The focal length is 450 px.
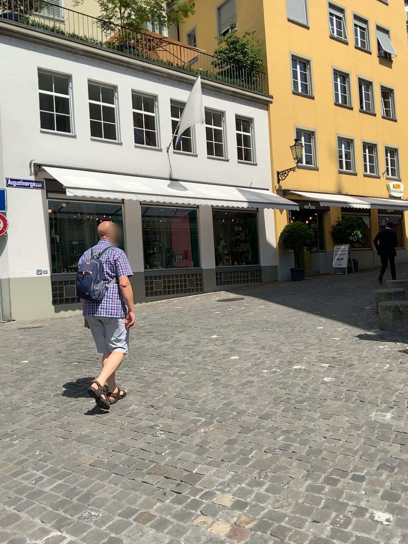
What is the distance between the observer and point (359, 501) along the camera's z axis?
2.36 m

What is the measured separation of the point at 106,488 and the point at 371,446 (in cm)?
171

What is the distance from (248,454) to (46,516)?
124 centimetres

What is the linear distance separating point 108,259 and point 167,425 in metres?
1.48

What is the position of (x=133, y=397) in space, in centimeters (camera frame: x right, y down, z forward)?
(-66, 118, 420)

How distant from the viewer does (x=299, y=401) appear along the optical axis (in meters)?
3.81

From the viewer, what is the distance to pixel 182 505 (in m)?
2.41

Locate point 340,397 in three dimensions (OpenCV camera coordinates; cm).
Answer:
(116, 109, 388)

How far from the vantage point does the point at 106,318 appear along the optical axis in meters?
4.05

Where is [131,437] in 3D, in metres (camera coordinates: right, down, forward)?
(-0.53, 1.22, 3.31)

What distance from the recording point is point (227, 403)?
3848 mm

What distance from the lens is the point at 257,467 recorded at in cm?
276

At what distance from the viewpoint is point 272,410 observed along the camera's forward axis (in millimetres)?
3654

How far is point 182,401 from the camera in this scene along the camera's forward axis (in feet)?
13.0

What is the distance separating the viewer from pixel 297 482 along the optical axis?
101 inches
